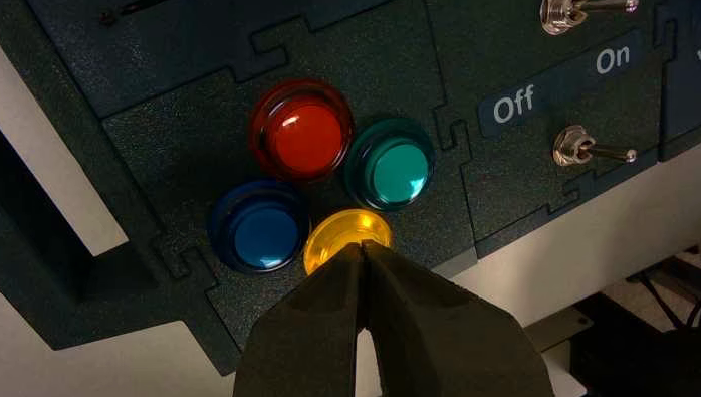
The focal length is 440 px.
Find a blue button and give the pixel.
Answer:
[260,228]

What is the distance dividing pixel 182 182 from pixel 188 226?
0.047ft

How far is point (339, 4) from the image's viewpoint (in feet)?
0.40

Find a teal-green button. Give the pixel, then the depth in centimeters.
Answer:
[392, 166], 13.7 centimeters

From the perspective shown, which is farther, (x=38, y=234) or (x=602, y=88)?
(x=602, y=88)

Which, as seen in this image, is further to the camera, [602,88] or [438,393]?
[602,88]

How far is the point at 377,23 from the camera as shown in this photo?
128mm

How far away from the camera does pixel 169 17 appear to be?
107 mm

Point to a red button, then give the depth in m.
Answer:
(299, 135), 0.122 m

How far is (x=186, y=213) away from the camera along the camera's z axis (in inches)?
5.02

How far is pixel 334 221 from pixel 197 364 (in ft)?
0.53

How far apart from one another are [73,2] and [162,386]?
0.722ft

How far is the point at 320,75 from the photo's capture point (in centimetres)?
12.7

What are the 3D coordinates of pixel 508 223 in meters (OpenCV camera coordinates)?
(0.064, 0.010, 0.179)

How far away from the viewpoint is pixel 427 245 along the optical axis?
0.17 meters

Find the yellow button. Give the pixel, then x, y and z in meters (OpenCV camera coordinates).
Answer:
[341,233], at (-0.003, 0.012, 0.145)

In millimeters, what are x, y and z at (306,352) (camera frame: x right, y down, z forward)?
(-7, 26, 74)

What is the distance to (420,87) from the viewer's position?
0.462 ft

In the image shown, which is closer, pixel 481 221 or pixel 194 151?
pixel 194 151

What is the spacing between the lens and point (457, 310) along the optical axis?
8.8cm

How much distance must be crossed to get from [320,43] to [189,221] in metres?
0.07
